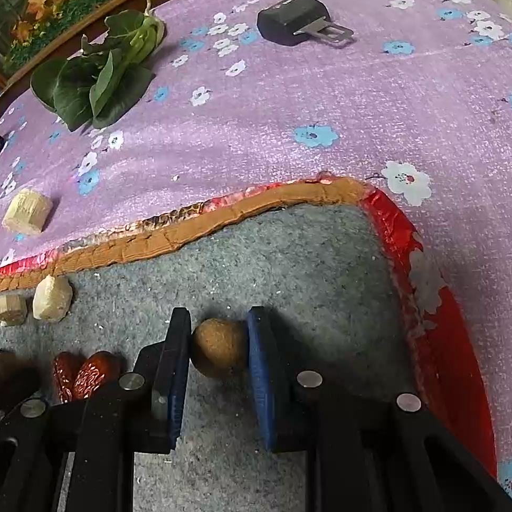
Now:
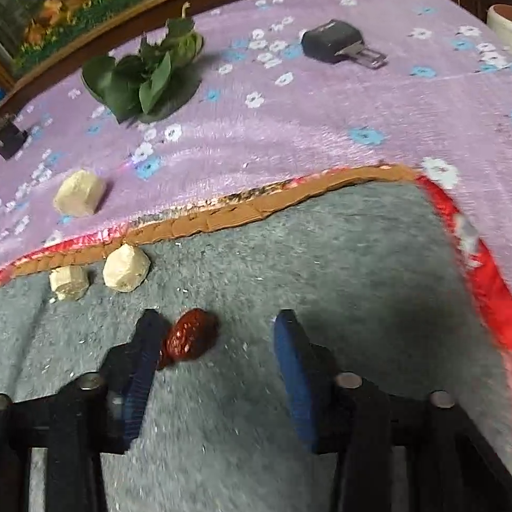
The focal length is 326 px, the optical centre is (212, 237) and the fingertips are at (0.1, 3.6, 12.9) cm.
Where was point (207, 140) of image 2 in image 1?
[144, 148]
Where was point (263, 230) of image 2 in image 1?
[175, 264]
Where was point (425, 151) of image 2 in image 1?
[389, 153]
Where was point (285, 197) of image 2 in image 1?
[198, 225]
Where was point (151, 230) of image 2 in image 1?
[76, 257]
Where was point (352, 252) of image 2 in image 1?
[271, 300]
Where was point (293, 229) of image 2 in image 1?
[206, 265]
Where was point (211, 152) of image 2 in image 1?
[146, 163]
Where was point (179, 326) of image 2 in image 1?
[85, 368]
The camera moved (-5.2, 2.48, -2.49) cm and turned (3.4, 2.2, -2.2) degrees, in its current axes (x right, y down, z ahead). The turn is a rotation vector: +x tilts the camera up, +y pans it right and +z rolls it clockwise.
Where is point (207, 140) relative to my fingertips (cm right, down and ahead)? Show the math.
In image 1: (144, 148)
Lens distortion: small
Without the rotation = (144, 148) rotated by (-3.4, -2.2, 2.2) degrees = (135, 165)
Shift in x = 135 − 207 = -72 px
Pixels from centre = 135 − 212 = -77 px
Depth = (focal length × move right − pixels from centre × move ahead) / shift = (326 × (-5.2) − (-77) × (-2.49)) / (-72) = (-1695.2 − 191.73) / (-72) = -1886.93 / (-72) = 26.2 cm
Right of the camera ≈ -0.4 cm
Down from the camera ≈ -8.0 cm
From the fingertips = (right, down, depth) − fingertips = (-0.4, -8.0, 26.2) − (0.1, 3.6, 12.9) = (-0.5, -11.6, 13.3) cm
Between the fingers? no
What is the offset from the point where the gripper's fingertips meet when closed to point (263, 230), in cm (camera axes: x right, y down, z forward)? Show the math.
In image 1: (175, 264)
Lens distortion: small
Without the rotation = (175, 264) rotated by (-3.4, -2.2, 2.2) degrees = (161, 282)
Shift in x = 161 − 263 = -102 px
Pixels from centre = 161 − 212 = -51 px
Depth = (focal length × move right − pixels from centre × move ahead) / shift = (326 × (-5.2) − (-51) × (-2.49)) / (-102) = (-1695.2 − 126.99) / (-102) = -1822.19 / (-102) = 17.9 cm
Right of the camera = (x − centre x) × depth / focal length = (263 − 212) × 17.9 / 326 = 2.8 cm
Down from the camera = (y − centre y) × depth / focal length = (230 − 237) × 17.9 / 326 = -0.4 cm
From the fingertips = (right, down, depth) − fingertips = (2.8, -0.4, 17.9) − (0.1, 3.6, 12.9) = (2.7, -4.0, 5.0) cm
Between the fingers? no
